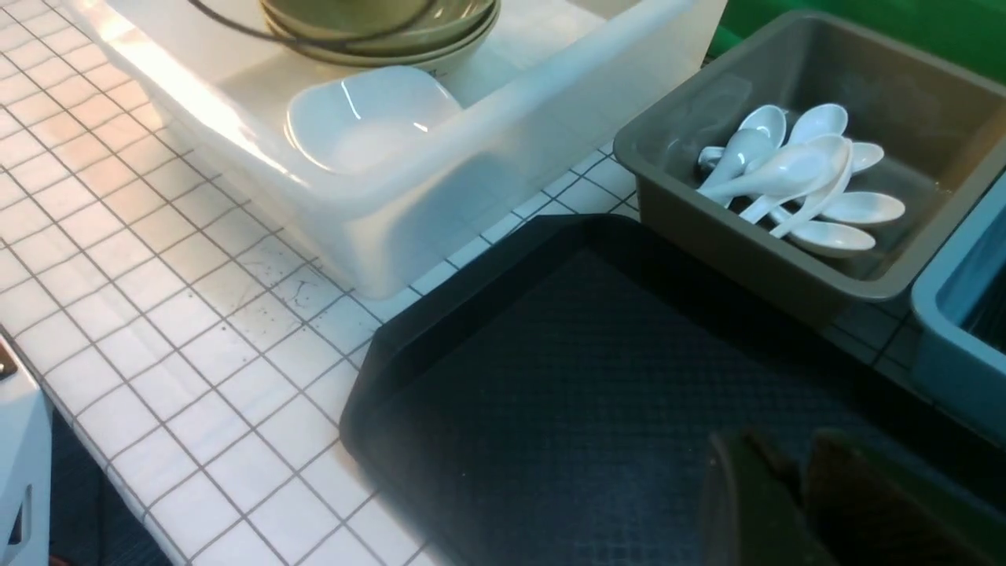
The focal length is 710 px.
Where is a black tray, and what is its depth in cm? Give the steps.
Location: (566, 376)
Edge pixels: (351, 390), (905, 390)
Size in pixels = 905 - 351 = 554 px
True size ≈ 39.3 cm
Depth = focal length × true size / size in pixels = 710 × 39.3 / 554 = 50.4 cm
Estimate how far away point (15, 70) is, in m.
0.772
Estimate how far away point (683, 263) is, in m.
0.591
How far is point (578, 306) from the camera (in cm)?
57.2
